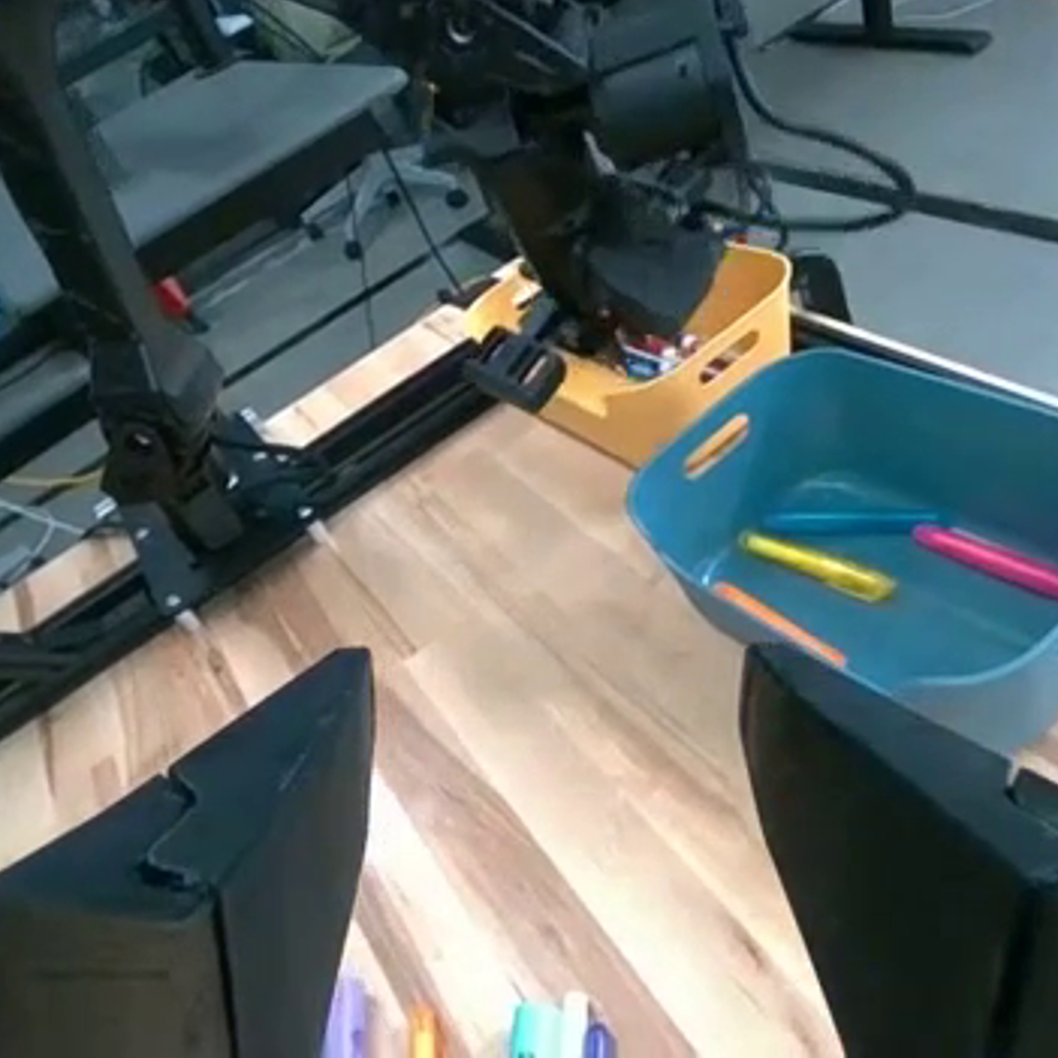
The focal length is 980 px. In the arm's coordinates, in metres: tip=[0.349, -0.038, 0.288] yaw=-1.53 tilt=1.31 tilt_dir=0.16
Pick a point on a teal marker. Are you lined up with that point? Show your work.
Teal marker: pixel (541, 1017)
Going straight down, the gripper lands: below the image
Gap right in the image ≈ -0.111 m
Gap up in the image ≈ 0.106 m
Image right, in the arm's axes = (cos(yaw), sin(yaw)) = (cos(-1.53), sin(-1.53)) = (0.041, -0.999)
Image up, in the arm's axes = (-sin(yaw), cos(yaw)) = (0.999, 0.041)
Move = gap right × image right + gap up × image up = -0.111 × (0.041, -0.999) + 0.106 × (0.999, 0.041) = (0.101, 0.115) m
Goal = tip + move = (0.349, -0.038) + (0.101, 0.115) = (0.450, 0.077) m
Length of the move = √(0.101² + 0.115²) = 0.153 m
Lined up (within 0.02 m)? 0.153 ≥ 0.02, so no
